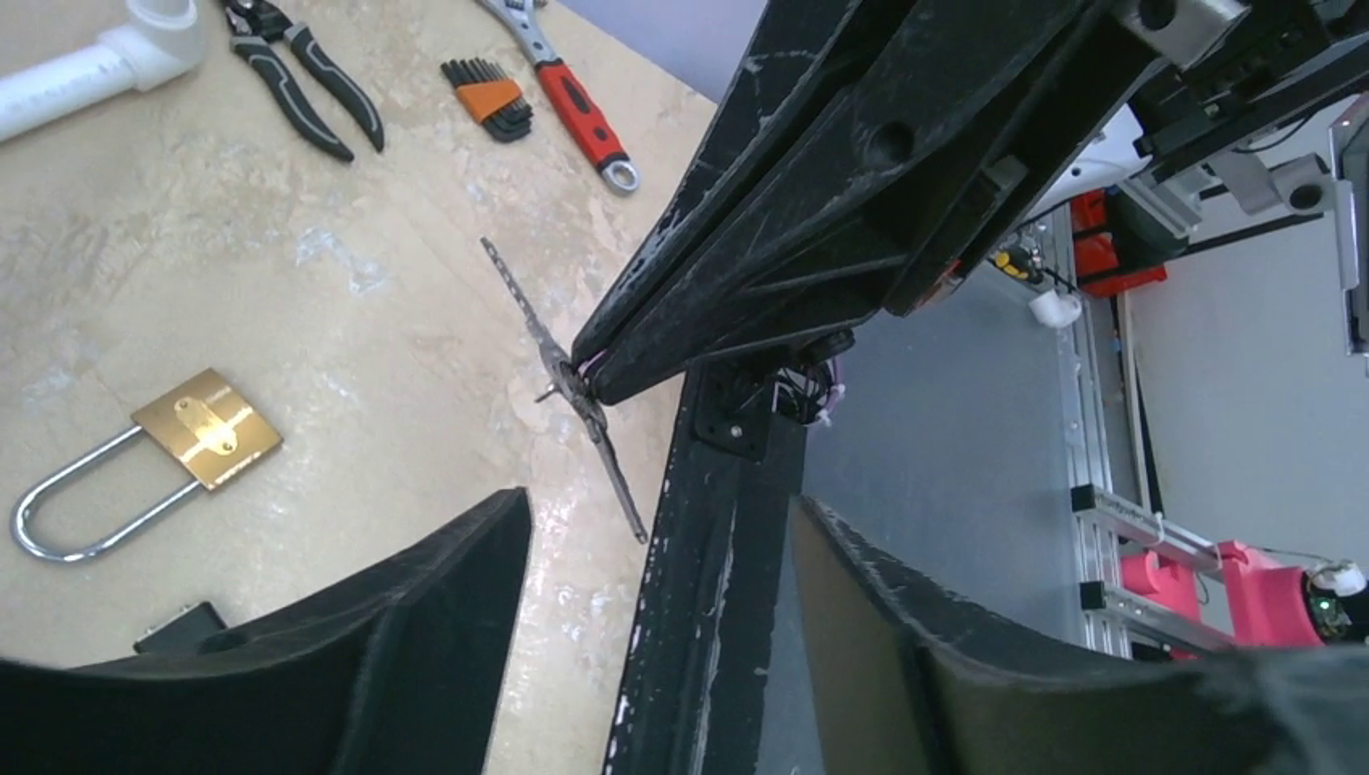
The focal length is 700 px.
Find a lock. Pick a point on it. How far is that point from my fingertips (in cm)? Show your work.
Where the fingertips would meet: at (657, 507), depth: about 14.8 cm
Lock: at (202, 420), depth: about 37.3 cm
Ahead = object depth - fingertip depth = 37.3 - 14.8 = 22.5 cm
Right of the fingertips: about -26.0 cm
Down from the fingertips: about -1.0 cm
Straight-line distance = sqrt(ahead^2 + right^2 + down^2) = sqrt(22.5^2 + (-26.0)^2 + (-1.0)^2) = 34.4 cm
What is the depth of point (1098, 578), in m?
0.76
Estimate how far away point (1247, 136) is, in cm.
41.2
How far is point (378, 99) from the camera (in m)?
0.52
